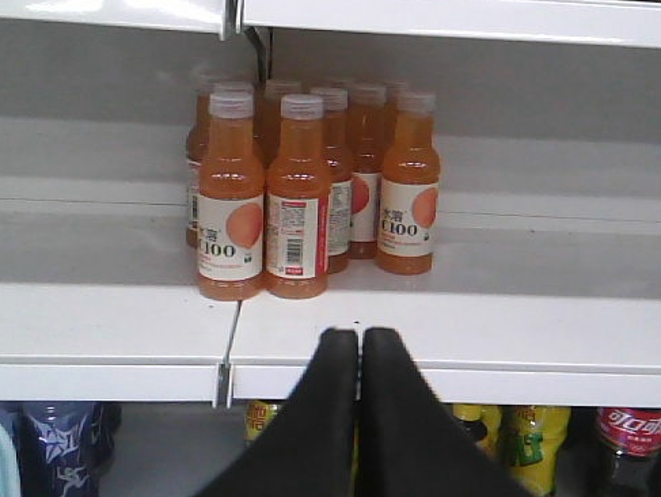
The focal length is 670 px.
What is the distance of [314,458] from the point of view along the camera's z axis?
0.254ft

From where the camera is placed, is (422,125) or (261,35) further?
(261,35)

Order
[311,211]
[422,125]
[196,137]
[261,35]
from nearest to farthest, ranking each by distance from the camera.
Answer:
[311,211] → [422,125] → [196,137] → [261,35]

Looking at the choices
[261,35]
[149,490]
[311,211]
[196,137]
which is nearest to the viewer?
[311,211]

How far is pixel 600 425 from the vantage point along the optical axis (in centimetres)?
79.3

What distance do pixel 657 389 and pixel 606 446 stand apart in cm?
23.7

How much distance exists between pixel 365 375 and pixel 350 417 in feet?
0.035

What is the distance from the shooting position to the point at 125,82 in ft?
2.686

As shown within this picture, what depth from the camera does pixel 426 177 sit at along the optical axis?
70.5cm

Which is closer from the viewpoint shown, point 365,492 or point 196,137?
point 365,492

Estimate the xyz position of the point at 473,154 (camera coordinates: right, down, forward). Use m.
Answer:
(0.186, -0.123, 0.866)

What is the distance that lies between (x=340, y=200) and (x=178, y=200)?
0.269 metres

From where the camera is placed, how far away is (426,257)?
74.5cm

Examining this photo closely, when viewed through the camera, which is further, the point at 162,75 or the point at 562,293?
the point at 162,75

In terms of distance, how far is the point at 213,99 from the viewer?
608mm

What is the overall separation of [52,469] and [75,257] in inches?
9.22

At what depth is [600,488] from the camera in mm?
817

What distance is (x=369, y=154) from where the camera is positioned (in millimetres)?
736

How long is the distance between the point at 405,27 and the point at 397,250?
0.320 meters

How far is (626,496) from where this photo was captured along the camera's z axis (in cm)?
80.3

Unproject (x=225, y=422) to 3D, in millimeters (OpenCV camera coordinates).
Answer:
(-147, 246, 975)

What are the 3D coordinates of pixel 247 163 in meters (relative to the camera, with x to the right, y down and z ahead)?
(-0.078, -0.080, 0.630)

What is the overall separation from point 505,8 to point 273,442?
0.436 m
